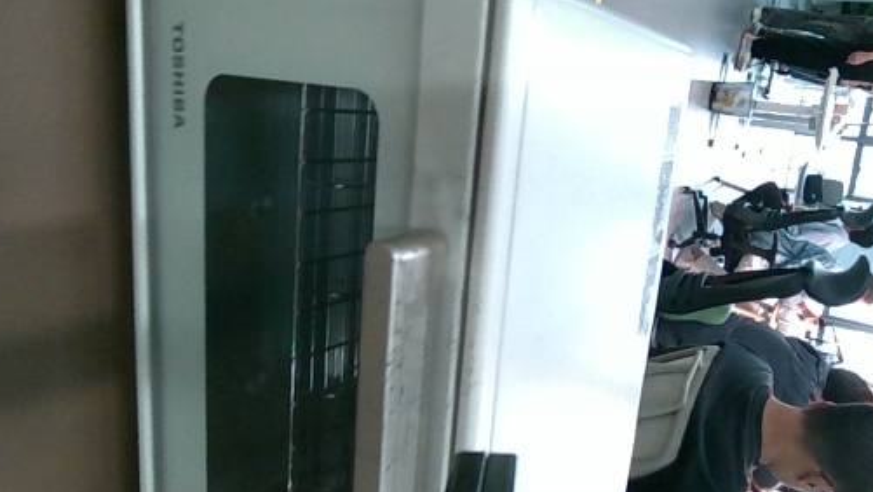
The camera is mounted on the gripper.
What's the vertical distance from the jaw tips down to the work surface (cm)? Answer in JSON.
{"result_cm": 24.4}
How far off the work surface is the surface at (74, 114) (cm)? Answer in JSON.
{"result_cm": 0.0}
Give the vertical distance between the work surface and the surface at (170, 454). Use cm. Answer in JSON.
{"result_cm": 4.0}
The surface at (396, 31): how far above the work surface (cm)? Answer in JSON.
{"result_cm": 16.8}
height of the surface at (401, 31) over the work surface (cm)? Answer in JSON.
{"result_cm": 16.9}
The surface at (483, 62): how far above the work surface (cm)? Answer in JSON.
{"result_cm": 20.1}
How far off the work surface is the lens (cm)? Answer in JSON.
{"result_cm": 30.8}
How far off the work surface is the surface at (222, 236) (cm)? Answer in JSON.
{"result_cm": 5.1}
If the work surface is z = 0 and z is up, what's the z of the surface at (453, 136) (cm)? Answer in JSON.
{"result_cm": 19.3}
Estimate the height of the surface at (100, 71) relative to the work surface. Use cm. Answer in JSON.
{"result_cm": 0.0}
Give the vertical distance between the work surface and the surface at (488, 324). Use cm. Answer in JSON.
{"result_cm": 20.8}
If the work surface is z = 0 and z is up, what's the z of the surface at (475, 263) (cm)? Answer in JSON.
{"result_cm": 20.3}
